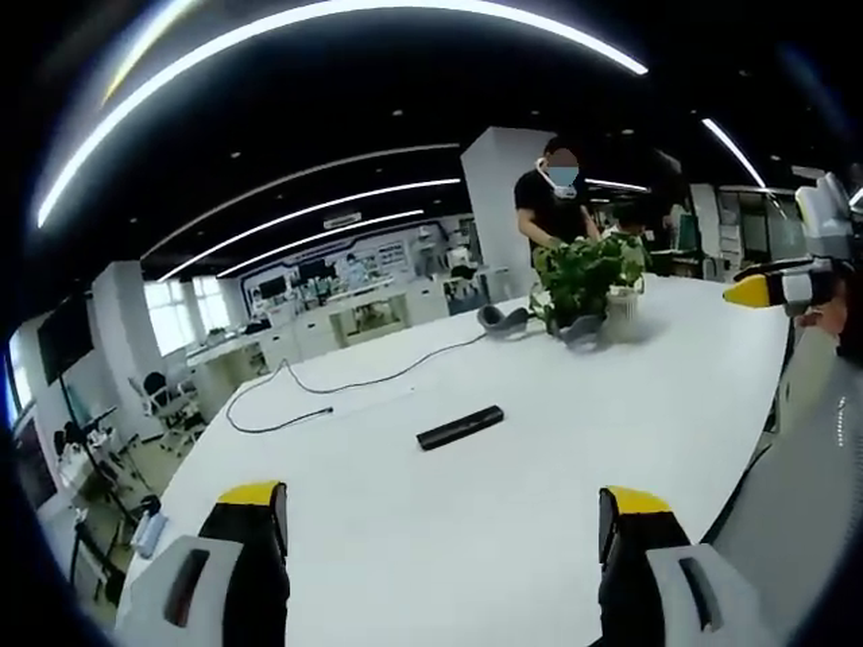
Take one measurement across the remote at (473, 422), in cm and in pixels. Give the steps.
Actual size ≈ 14.9 cm
Opposite edges: (419, 444), (504, 411)
Size in the image = √((504 - 419)² + (444 - 411)²) = 91 px
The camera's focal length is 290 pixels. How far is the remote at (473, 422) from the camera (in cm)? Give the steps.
Depth = focal length × actual size / size in the image = 290 × 14.9 / 91 = 47.5 cm
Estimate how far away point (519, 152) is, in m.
2.603
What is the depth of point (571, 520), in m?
0.244
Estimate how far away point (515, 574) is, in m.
0.201
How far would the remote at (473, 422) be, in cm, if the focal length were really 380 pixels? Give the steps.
Depth = focal length × actual size / size in the image = 380 × 14.9 / 91 = 62.2 cm
